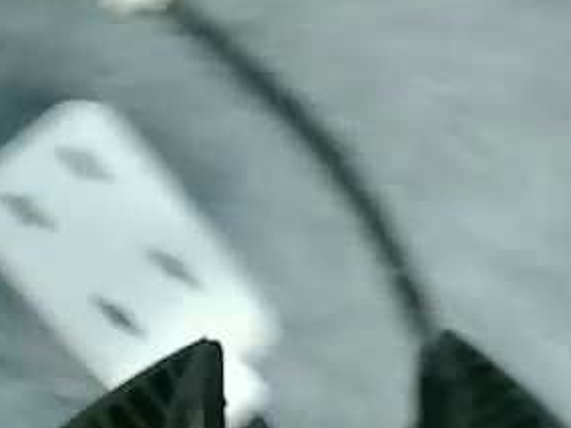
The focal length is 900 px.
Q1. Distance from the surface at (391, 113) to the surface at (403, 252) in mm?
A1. 31

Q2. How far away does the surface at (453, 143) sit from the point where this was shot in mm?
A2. 200

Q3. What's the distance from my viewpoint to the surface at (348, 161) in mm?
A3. 195

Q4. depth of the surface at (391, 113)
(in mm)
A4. 198

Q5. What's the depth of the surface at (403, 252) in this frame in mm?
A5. 193

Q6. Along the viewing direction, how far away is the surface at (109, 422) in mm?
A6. 106

